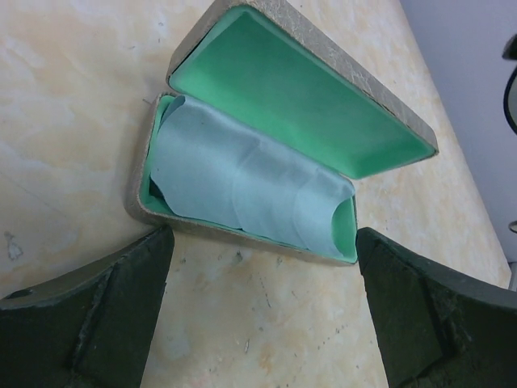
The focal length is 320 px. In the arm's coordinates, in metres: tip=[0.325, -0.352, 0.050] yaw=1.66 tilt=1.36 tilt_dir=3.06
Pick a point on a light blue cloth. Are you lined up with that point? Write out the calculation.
Light blue cloth: pixel (221, 173)
Where the gripper would land if it went straight down: (225, 249)
Error right in the picture ≈ -0.015 m
Error up in the picture ≈ 0.036 m
Picture right, in the arm's axes = (cos(yaw), sin(yaw)) = (cos(1.66), sin(1.66)) = (-0.089, 0.996)
Picture up, in the arm's axes = (-sin(yaw), cos(yaw)) = (-0.996, -0.089)
Move = error right × picture right + error up × picture up = -0.015 × (-0.089, 0.996) + 0.036 × (-0.996, -0.089) = (-0.035, -0.018) m
Target = tip + move = (0.325, -0.352) + (-0.035, -0.018) = (0.290, -0.370) m
Distance to move = √((-0.035)² + (-0.018)²) = 0.039 m
Lined up (within 0.02 m)? 0.039 ≥ 0.02, so no
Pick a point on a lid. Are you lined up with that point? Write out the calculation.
Lid: pixel (243, 62)
Where the gripper would land if it went straight down: (225, 249)
Error right in the picture ≈ -0.033 m, ignoring height (the point only appears right of the landing spot because of the viewpoint)
Error up in the picture ≈ 0.066 m
Picture right, in the arm's axes = (cos(yaw), sin(yaw)) = (cos(1.66), sin(1.66)) = (-0.089, 0.996)
Picture up, in the arm's axes = (-sin(yaw), cos(yaw)) = (-0.996, -0.089)
Move = error right × picture right + error up × picture up = -0.033 × (-0.089, 0.996) + 0.066 × (-0.996, -0.089) = (-0.063, -0.039) m
Target = tip + move = (0.325, -0.352) + (-0.063, -0.039) = (0.262, -0.391) m
Distance to move = √((-0.063)² + (-0.039)²) = 0.074 m
Lined up (within 0.02 m)? 0.074 ≥ 0.02, so no
